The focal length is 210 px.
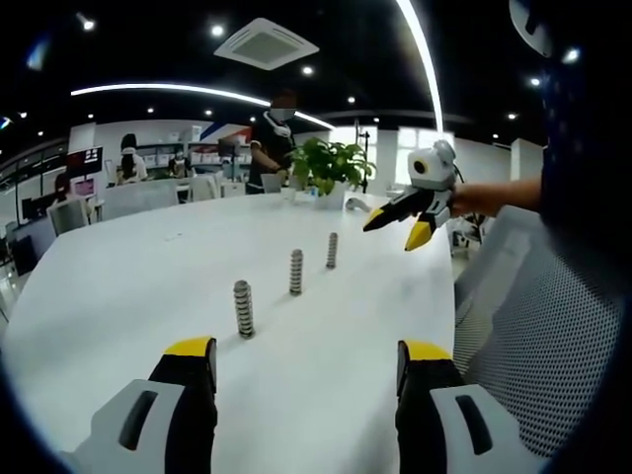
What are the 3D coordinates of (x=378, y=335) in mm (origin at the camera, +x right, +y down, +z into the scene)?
(70, 96, 197)

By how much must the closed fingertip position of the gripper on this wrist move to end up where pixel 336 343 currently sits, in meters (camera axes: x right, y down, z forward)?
(0.020, 0.038, 0.071)

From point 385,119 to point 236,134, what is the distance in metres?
3.770

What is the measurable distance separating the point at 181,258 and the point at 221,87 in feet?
14.486

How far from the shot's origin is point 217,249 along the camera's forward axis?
0.395 meters

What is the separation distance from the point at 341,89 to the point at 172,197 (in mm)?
3902

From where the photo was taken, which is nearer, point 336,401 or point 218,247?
point 336,401

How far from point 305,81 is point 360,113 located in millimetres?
1673

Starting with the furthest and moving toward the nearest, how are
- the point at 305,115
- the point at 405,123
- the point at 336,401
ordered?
the point at 305,115 → the point at 405,123 → the point at 336,401

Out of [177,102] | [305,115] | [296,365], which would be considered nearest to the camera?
[296,365]

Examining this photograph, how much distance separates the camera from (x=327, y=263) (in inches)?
13.65

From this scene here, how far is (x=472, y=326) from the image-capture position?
0.657 ft

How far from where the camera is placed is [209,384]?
0.224 feet

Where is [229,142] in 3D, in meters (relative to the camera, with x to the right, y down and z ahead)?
(-1.612, -1.975, 3.500)

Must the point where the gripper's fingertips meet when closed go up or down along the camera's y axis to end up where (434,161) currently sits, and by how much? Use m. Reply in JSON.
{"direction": "up", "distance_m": 0.186}

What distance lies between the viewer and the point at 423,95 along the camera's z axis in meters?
2.825

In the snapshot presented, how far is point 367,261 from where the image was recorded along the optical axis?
38.5cm

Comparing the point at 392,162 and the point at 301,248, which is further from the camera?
the point at 392,162

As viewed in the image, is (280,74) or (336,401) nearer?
(336,401)

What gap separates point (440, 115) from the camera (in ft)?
10.187

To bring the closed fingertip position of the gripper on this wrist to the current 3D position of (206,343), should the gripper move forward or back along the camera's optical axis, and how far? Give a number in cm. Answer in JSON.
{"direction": "back", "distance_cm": 2.6}

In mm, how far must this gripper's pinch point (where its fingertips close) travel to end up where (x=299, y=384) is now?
59

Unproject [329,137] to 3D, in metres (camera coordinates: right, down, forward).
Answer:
(0.473, -2.966, 5.283)

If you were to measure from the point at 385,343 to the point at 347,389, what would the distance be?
7.1cm

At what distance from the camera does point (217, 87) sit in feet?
9.653

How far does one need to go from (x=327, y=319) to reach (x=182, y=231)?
487 mm

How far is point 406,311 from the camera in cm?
23.6
